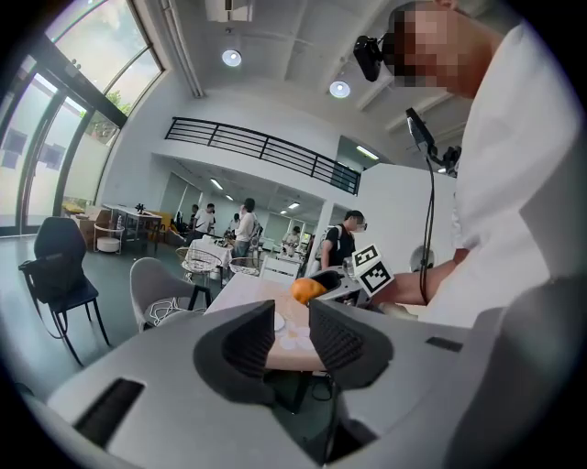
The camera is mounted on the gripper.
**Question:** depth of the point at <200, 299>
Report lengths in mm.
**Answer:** About 1704 mm

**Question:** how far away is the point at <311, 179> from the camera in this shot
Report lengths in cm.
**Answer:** About 366.0 cm

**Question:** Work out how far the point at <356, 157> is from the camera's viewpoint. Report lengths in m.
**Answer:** About 5.173 m

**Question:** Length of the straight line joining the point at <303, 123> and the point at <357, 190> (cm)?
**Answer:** About 276.2 cm

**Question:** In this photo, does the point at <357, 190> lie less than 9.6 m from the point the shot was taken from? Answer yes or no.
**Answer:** Yes

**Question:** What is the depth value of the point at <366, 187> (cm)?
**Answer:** About 363.6 cm

